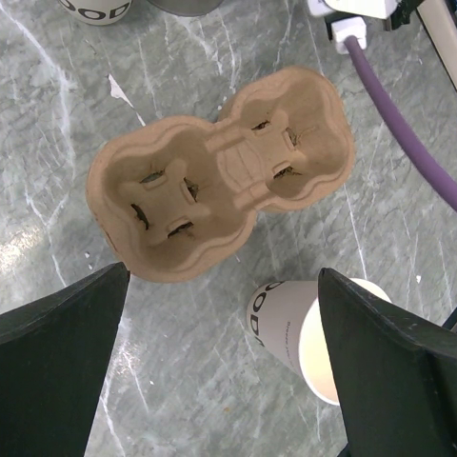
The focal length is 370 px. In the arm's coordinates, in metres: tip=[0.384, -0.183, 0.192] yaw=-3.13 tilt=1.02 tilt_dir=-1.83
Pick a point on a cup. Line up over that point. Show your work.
Cup: pixel (285, 319)
Going straight down, the gripper lands at: (163, 268)
Gap right in the image ≈ 0.089 m
Gap up in the image ≈ -0.036 m
Image right, in the arm's axes = (cos(yaw), sin(yaw)) = (cos(-3.13), sin(-3.13)) = (-1.000, -0.012)
Image up, in the arm's axes = (-sin(yaw), cos(yaw)) = (0.012, -1.000)
Move = gap right × image right + gap up × image up = 0.089 × (-1.000, -0.012) + (-0.036) × (0.012, -1.000) = (-0.089, 0.035) m
Goal = tip + move = (0.384, -0.183) + (-0.089, 0.035) = (0.295, -0.148) m
Length of the move = √((-0.089)² + 0.035²) = 0.096 m
Lined up to begin with (within 0.02 m)? 0.096 ≥ 0.02, so no
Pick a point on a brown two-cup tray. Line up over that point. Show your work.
Brown two-cup tray: pixel (178, 186)
Going straight down, the gripper lands at: (163, 268)
Gap right in the image ≈ 0.019 m
Gap up in the image ≈ 0.064 m
Image right, in the arm's axes = (cos(yaw), sin(yaw)) = (cos(-3.13), sin(-3.13)) = (-1.000, -0.012)
Image up, in the arm's axes = (-sin(yaw), cos(yaw)) = (0.012, -1.000)
Move = gap right × image right + gap up × image up = 0.019 × (-1.000, -0.012) + 0.064 × (0.012, -1.000) = (-0.018, -0.064) m
Goal = tip + move = (0.384, -0.183) + (-0.018, -0.064) = (0.366, -0.247) m
Length of the move = √((-0.018)² + (-0.064)²) = 0.066 m
Lined up to begin with (within 0.02 m)? 0.066 ≥ 0.02, so no
